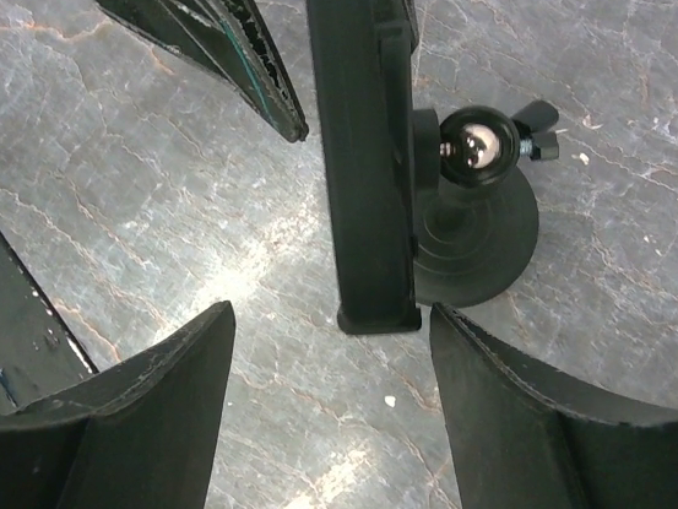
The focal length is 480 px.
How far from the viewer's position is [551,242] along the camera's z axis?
12.19 inches

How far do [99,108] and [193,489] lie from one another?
0.344 metres

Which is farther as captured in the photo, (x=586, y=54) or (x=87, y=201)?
(x=87, y=201)

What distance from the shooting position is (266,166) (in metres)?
0.343

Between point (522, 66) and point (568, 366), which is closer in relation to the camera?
point (568, 366)

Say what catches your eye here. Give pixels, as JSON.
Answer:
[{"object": "stand", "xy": [365, 150]}]

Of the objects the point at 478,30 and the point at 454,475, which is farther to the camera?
the point at 478,30

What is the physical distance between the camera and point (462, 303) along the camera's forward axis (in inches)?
12.17

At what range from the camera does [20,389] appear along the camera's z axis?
35.2 cm

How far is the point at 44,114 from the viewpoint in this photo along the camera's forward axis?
1.227ft

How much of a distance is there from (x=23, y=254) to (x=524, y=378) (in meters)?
0.392

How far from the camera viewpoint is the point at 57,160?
0.368 m

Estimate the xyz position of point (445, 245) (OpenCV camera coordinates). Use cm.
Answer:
(6.7, -0.5, 29.9)

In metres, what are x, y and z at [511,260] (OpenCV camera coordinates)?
(0.109, 0.004, 0.301)

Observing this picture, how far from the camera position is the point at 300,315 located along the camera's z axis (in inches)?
12.95

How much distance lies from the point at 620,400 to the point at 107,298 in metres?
0.349

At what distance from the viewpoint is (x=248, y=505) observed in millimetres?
322

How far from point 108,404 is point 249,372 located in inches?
10.27
